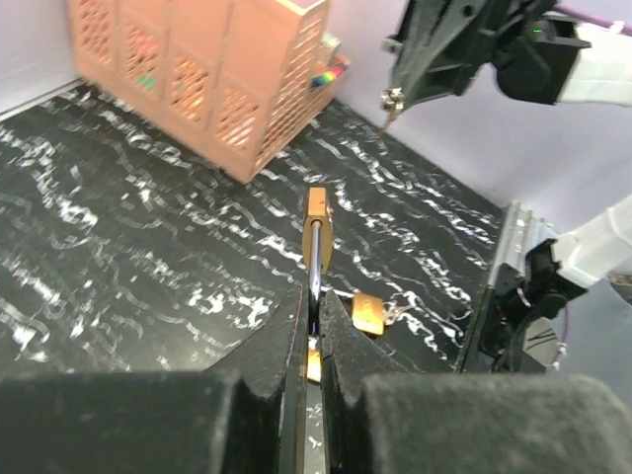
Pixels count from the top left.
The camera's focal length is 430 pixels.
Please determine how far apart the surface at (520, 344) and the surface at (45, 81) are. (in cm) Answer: Roughly 80.6 cm
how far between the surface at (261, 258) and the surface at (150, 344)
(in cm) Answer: Roughly 18.2 cm
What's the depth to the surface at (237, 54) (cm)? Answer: Roughly 51.6 cm
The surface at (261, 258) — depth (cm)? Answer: Roughly 58.7 cm
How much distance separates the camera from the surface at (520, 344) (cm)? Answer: Roughly 64.1 cm
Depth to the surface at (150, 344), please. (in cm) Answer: Roughly 47.1 cm
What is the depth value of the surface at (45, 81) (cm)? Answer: Roughly 62.1 cm
